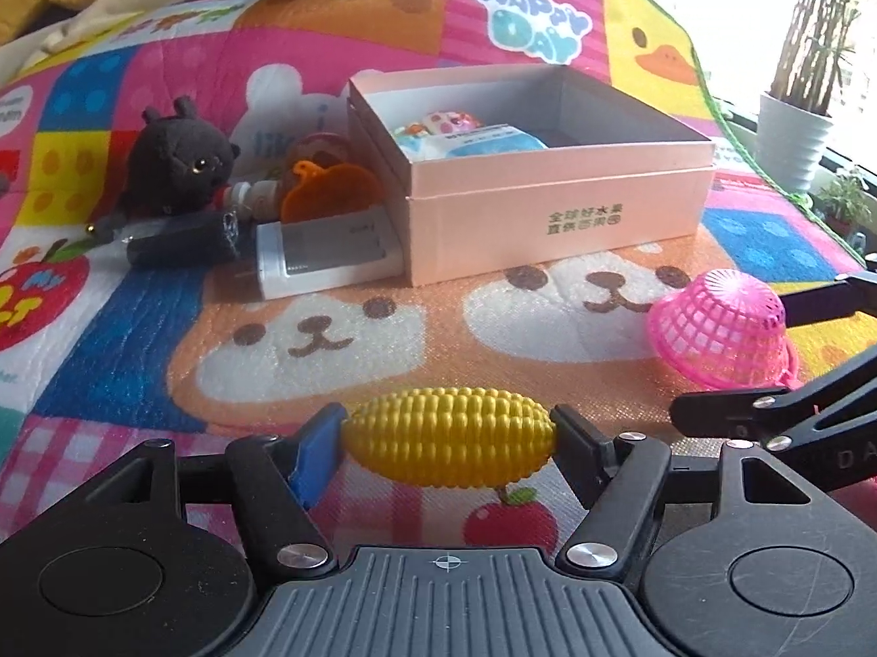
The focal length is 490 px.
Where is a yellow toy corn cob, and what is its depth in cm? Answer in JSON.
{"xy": [449, 436], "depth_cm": 12.4}
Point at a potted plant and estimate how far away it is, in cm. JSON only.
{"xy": [793, 138], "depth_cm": 125.1}
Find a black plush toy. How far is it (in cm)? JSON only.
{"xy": [178, 161], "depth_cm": 28.9}
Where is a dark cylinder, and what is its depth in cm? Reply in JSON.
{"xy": [181, 243], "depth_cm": 26.4}
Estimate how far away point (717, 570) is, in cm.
5.2
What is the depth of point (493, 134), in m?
0.297
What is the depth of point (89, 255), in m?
0.281
